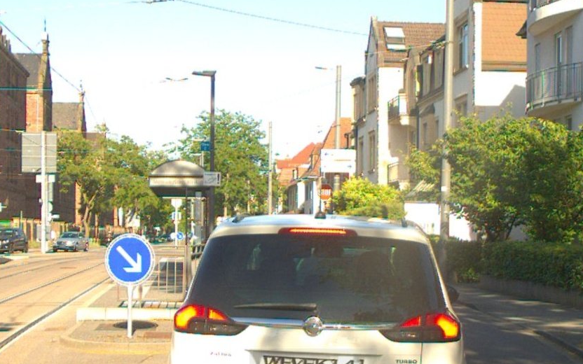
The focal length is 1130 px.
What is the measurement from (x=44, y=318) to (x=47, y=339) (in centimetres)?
414

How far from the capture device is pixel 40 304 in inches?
927

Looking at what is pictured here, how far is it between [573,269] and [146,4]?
10394 mm

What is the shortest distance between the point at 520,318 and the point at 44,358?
421 inches

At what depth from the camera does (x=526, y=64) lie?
4156cm

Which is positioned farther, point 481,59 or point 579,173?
point 481,59

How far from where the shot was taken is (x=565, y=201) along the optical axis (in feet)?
94.5

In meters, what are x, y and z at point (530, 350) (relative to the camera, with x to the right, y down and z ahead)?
(3.30, 2.23, 15.66)

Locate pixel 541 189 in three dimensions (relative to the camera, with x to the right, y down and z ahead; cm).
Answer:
(641, 19, 2918)

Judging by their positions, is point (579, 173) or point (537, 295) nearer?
point (537, 295)

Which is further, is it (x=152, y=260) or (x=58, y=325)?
(x=58, y=325)

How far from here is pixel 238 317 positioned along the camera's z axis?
6280 millimetres

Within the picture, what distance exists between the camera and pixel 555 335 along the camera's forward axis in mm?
17781

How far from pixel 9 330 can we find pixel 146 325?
2.23 meters

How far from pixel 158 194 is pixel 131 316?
828 inches

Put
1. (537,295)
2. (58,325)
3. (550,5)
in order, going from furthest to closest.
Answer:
(550,5), (537,295), (58,325)

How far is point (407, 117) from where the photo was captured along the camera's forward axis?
64.3 m

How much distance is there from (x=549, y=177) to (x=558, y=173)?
0.60m

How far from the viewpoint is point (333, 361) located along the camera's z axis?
625cm

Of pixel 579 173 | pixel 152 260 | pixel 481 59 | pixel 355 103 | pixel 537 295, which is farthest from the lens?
pixel 355 103

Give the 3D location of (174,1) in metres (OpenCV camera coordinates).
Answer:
(-2.21, -3.25, 21.49)

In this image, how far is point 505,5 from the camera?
166 feet

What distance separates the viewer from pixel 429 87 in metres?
62.1
